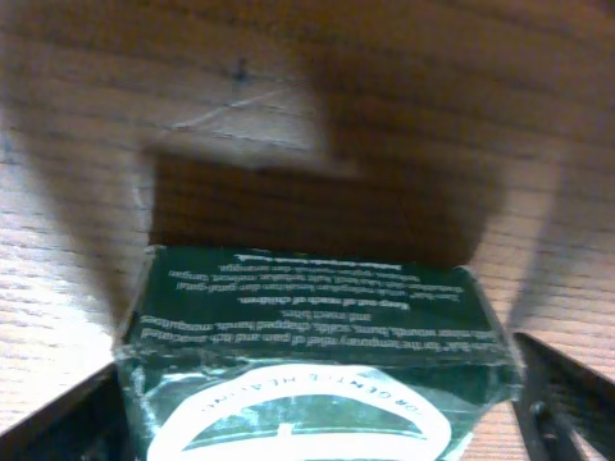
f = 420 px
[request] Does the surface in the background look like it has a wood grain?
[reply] Yes, the brown surface shows streaky wood grain.
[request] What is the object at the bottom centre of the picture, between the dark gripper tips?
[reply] a green box with white text
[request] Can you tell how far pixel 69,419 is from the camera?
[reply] ~6.5 cm
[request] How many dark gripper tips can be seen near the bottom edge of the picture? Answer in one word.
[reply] Two
